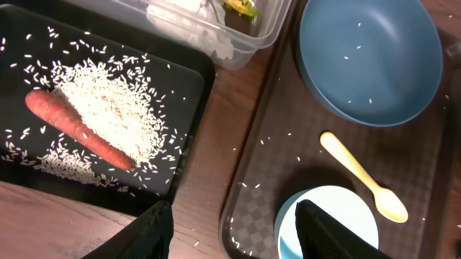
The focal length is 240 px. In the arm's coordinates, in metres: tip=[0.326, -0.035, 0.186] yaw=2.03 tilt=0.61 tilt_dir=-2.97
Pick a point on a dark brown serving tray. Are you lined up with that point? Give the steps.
Dark brown serving tray: at (405, 153)
Going straight down, the gripper lands at: (199, 177)
Error right in the image ≈ 0.293 m
Error up in the image ≈ 0.034 m
Image right, in the arm's axes = (cos(yaw), sin(yaw)) = (cos(2.03), sin(2.03)) = (-0.443, 0.896)
Image up, in the arm's axes = (-sin(yaw), cos(yaw)) = (-0.896, -0.443)
Move = error right × image right + error up × image up = 0.293 × (-0.443, 0.896) + 0.034 × (-0.896, -0.443) = (-0.160, 0.247) m
Goal = tip + move = (0.326, -0.035) + (-0.160, 0.247) = (0.166, 0.212) m
Length of the move = √((-0.160)² + 0.247²) = 0.294 m
Lined up (within 0.02 m)? 0.294 ≥ 0.02, so no
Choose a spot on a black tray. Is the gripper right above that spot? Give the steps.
Black tray: at (180, 69)
Going straight down, the gripper lands at: (199, 177)
Error right in the image ≈ -0.028 m
Error up in the image ≈ 0.133 m
Image right, in the arm's axes = (cos(yaw), sin(yaw)) = (cos(2.03), sin(2.03)) = (-0.443, 0.896)
Image up, in the arm's axes = (-sin(yaw), cos(yaw)) = (-0.896, -0.443)
Move = error right × image right + error up × image up = -0.028 × (-0.443, 0.896) + 0.133 × (-0.896, -0.443) = (-0.107, -0.084) m
Goal = tip + move = (0.326, -0.035) + (-0.107, -0.084) = (0.219, -0.119) m
Length of the move = √((-0.107)² + (-0.084)²) = 0.136 m
Lined up (within 0.02 m)? 0.136 ≥ 0.02, so no
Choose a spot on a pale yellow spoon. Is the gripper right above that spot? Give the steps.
Pale yellow spoon: at (390, 205)
Going straight down, the gripper lands at: (199, 177)
Error right in the image ≈ 0.257 m
Error up in the image ≈ -0.037 m
Image right, in the arm's axes = (cos(yaw), sin(yaw)) = (cos(2.03), sin(2.03)) = (-0.443, 0.896)
Image up, in the arm's axes = (-sin(yaw), cos(yaw)) = (-0.896, -0.443)
Move = error right × image right + error up × image up = 0.257 × (-0.443, 0.896) + (-0.037) × (-0.896, -0.443) = (-0.081, 0.247) m
Goal = tip + move = (0.326, -0.035) + (-0.081, 0.247) = (0.245, 0.212) m
Length of the move = √((-0.081)² + 0.247²) = 0.260 m
Lined up (within 0.02 m)? 0.260 ≥ 0.02, so no
